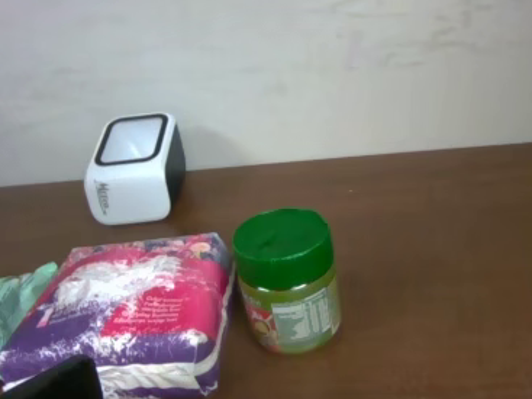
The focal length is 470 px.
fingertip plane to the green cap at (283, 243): 19.6 centimetres.
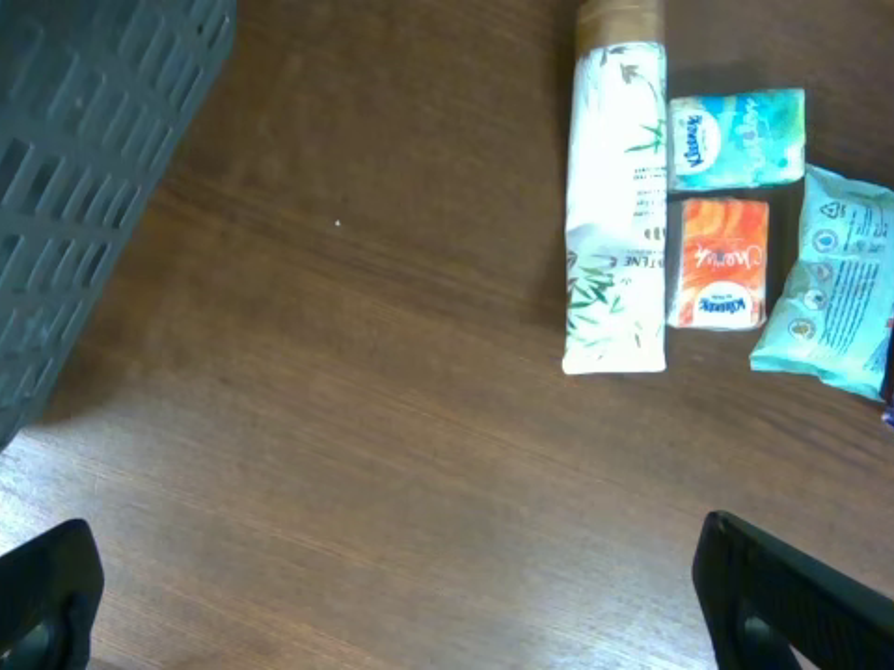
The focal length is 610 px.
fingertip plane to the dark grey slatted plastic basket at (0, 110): 14.0 centimetres.
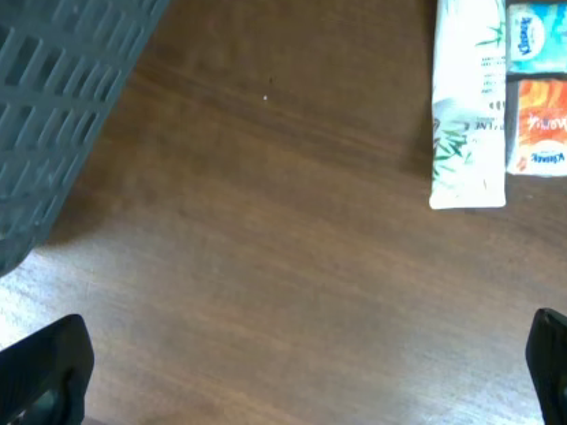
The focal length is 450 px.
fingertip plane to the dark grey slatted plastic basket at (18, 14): 14.0 centimetres.
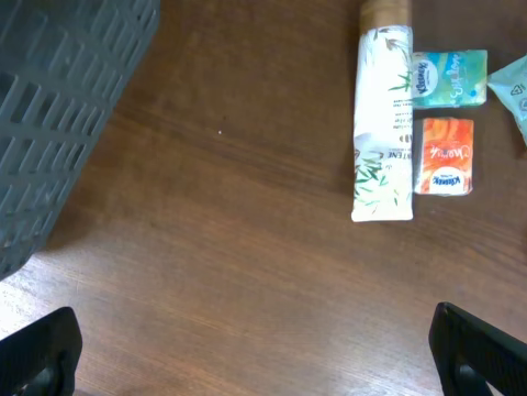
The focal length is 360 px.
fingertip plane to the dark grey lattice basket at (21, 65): 14.1 centimetres.
